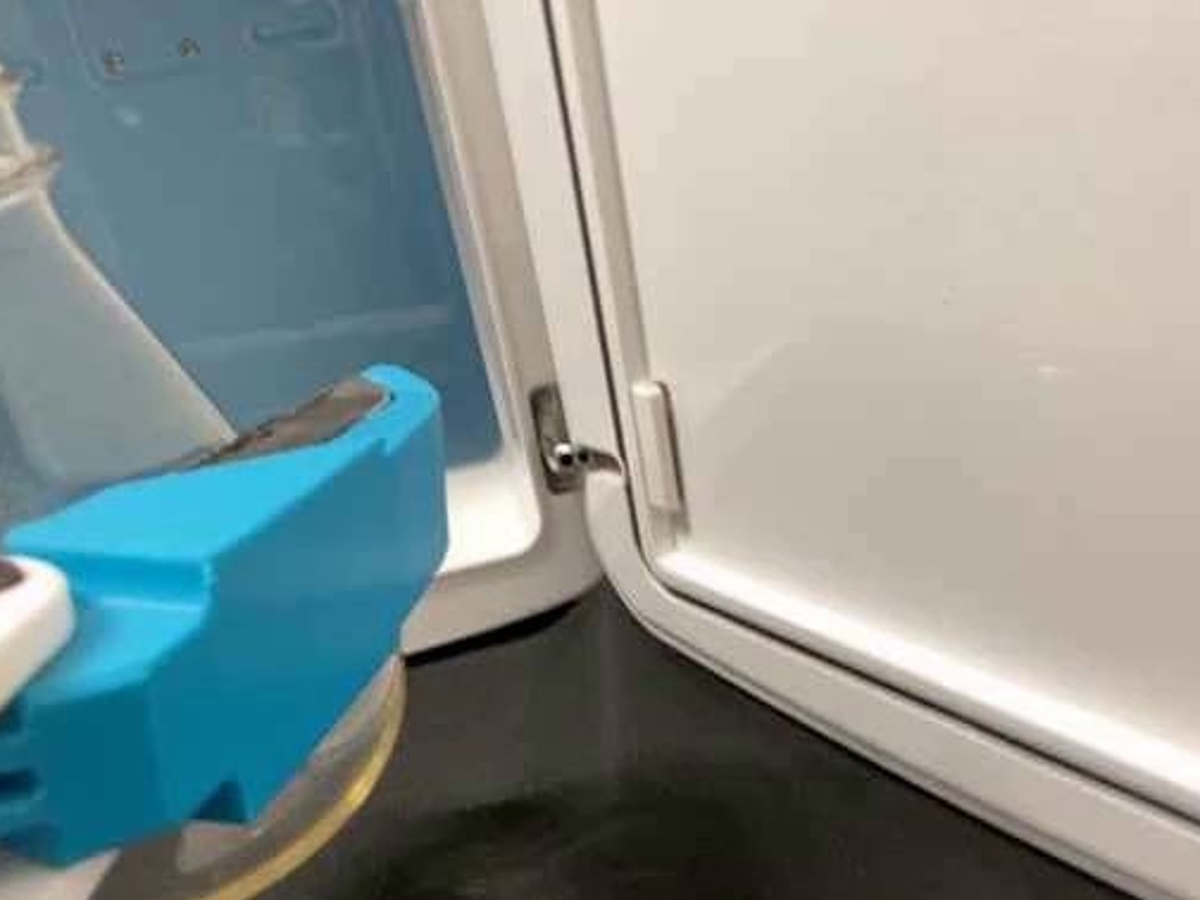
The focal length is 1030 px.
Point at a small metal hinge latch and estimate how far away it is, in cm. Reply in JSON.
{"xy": [567, 458], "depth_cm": 30.2}
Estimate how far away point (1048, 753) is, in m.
0.20
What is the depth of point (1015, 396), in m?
0.18
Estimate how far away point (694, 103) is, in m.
0.21
